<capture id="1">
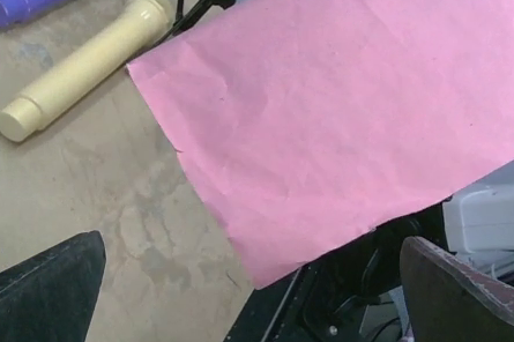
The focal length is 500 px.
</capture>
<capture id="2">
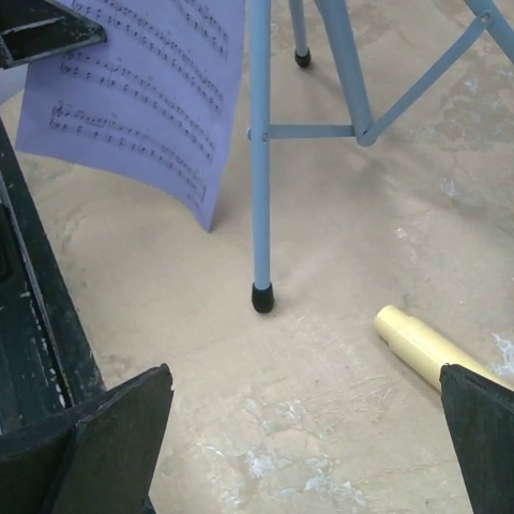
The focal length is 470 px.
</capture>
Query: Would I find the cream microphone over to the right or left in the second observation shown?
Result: right
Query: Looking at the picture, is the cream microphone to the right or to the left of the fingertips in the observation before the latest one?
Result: left
